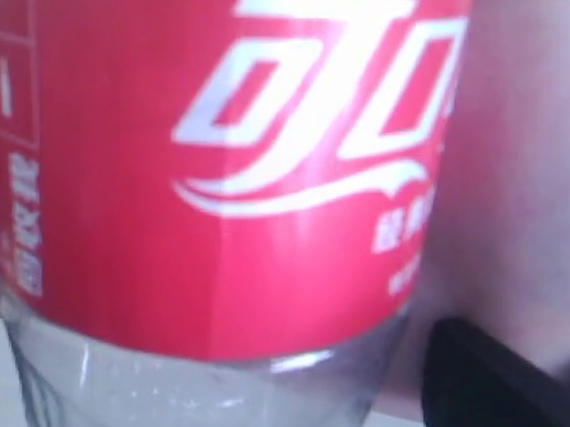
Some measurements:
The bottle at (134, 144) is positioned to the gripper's left.
